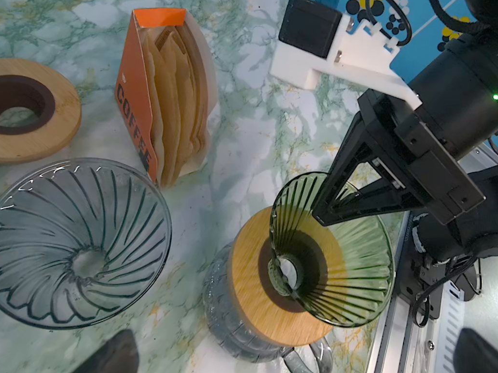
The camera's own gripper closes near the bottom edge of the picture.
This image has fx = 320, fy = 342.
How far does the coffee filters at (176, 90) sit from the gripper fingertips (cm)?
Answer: 26.8 centimeters.
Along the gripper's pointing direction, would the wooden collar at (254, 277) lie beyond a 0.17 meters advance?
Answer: Nope
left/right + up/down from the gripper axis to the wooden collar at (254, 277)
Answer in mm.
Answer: You'd move 26 millimeters left and 89 millimeters down.
